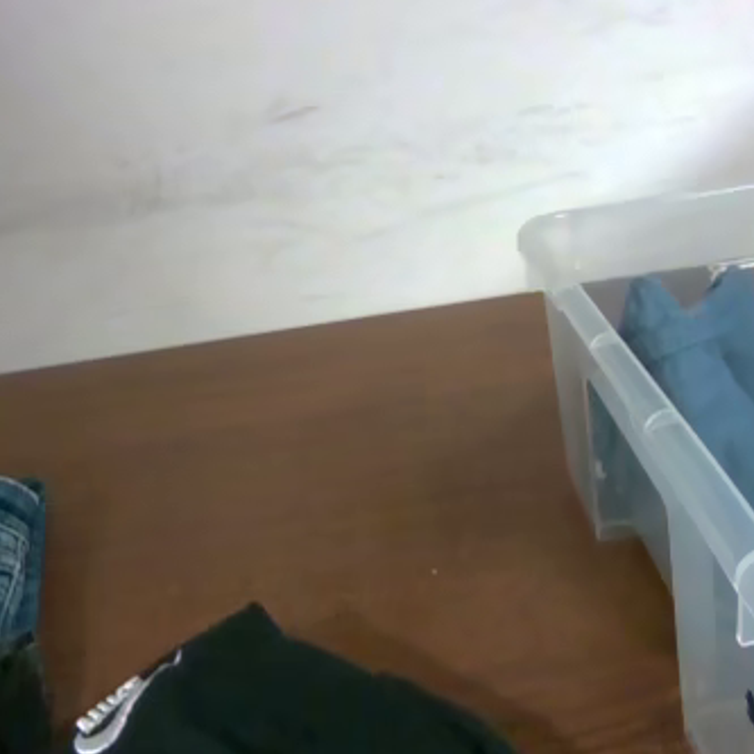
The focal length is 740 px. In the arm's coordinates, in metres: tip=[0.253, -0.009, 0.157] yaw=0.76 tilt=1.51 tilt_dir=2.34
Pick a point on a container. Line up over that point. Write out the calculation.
Container: at (648, 390)
Where the gripper would land: below the picture
Offset right in the picture: about 0.066 m
Offset up in the picture: about 0.121 m
Picture right, in the arm's axes = (cos(yaw), sin(yaw)) = (cos(0.76), sin(0.76)) = (0.725, 0.689)
Picture up, in the arm's axes = (-sin(yaw), cos(yaw)) = (-0.689, 0.725)
Move = offset right * picture right + offset up * picture up = 0.066 * (0.725, 0.689) + 0.121 * (-0.689, 0.725) = (-0.036, 0.133) m
New position = tip + move = (0.253, -0.009) + (-0.036, 0.133) = (0.217, 0.124) m
Distance to move = sqrt((-0.036)^2 + 0.133^2) = 0.138 m
Lined up already (within 0.02 m)? 0.138 >= 0.02, so no
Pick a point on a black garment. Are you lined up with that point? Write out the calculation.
Black garment: at (295, 723)
Where the gripper would land: below the picture
Offset right in the picture: about -0.054 m
Offset up in the picture: about 0.091 m
Picture right, in the arm's axes = (cos(yaw), sin(yaw)) = (cos(0.76), sin(0.76)) = (0.725, 0.689)
Picture up, in the arm's axes = (-sin(yaw), cos(yaw)) = (-0.689, 0.725)
Move = offset right * picture right + offset up * picture up = -0.054 * (0.725, 0.689) + 0.091 * (-0.689, 0.725) = (-0.102, 0.029) m
New position = tip + move = (0.253, -0.009) + (-0.102, 0.029) = (0.151, 0.020) m
Distance to move = sqrt((-0.102)^2 + 0.029^2) = 0.106 m
Lined up (within 0.02 m)? 0.106 >= 0.02, so no
